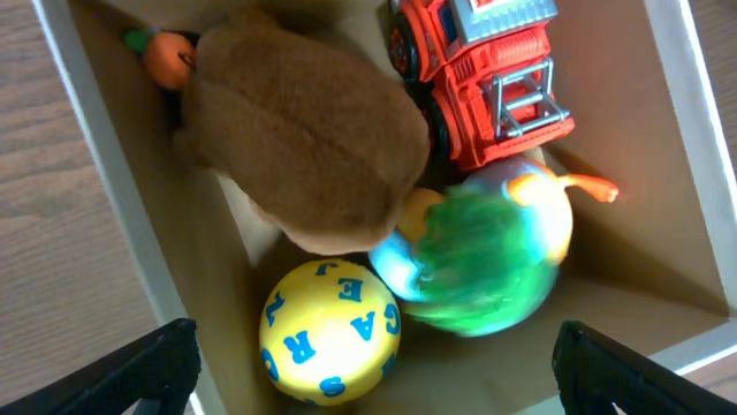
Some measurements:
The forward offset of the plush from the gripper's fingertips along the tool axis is 51 mm.
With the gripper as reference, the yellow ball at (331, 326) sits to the left.
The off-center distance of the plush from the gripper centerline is 21 mm to the left.
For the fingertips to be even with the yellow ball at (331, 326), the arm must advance 40 mm.
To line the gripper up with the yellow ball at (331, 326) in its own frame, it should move 15 mm to the left and 33 mm down.
